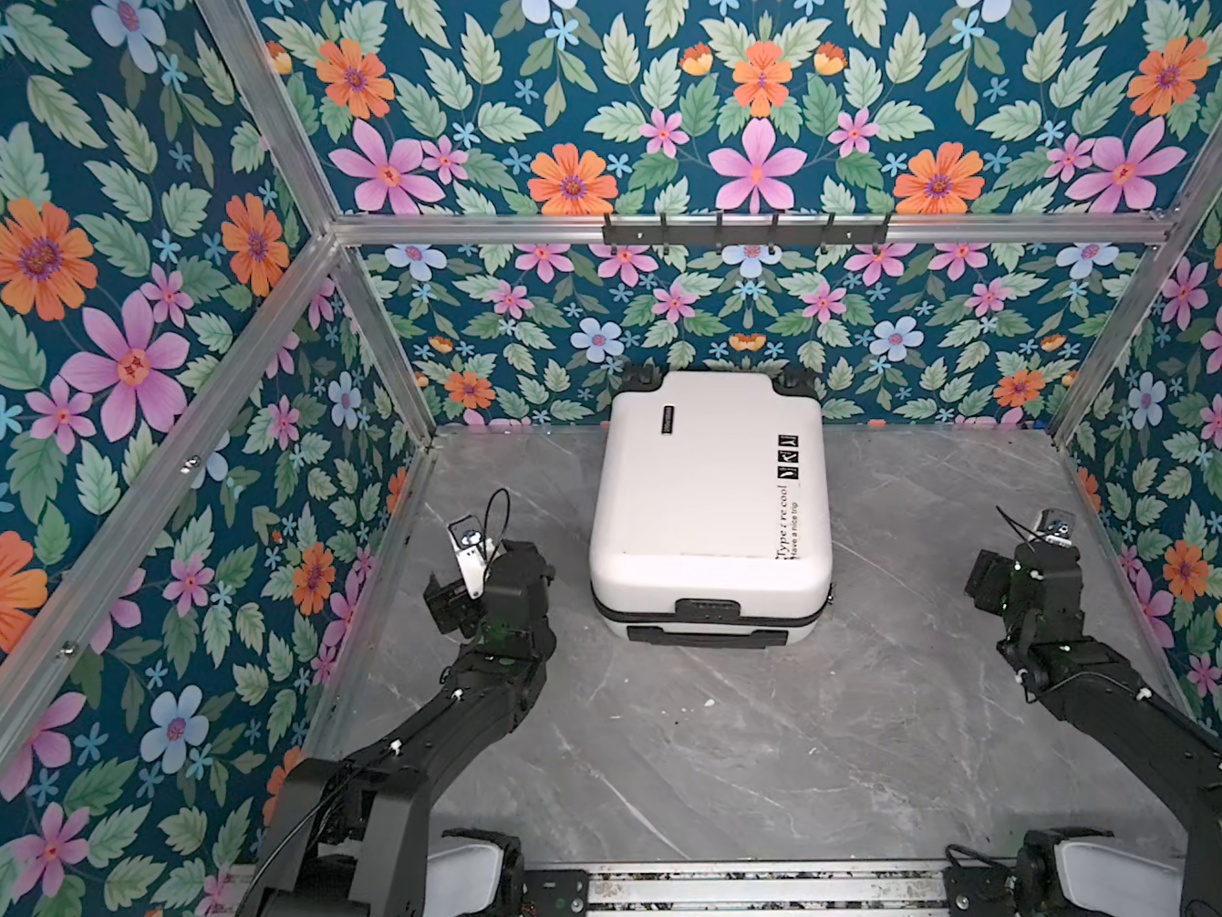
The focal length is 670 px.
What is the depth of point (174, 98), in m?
0.700
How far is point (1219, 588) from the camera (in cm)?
89.5
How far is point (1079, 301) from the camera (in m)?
1.060
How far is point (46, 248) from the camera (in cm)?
57.0
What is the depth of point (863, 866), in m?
0.785
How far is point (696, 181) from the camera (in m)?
0.905
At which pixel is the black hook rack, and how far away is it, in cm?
(662, 234), 93.3 cm
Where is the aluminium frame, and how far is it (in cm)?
(82, 579), 57.4 cm
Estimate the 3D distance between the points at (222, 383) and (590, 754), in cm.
60.9
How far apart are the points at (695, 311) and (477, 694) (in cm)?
69.9
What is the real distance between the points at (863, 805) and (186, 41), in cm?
115.2
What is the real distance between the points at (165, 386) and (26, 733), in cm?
35.3
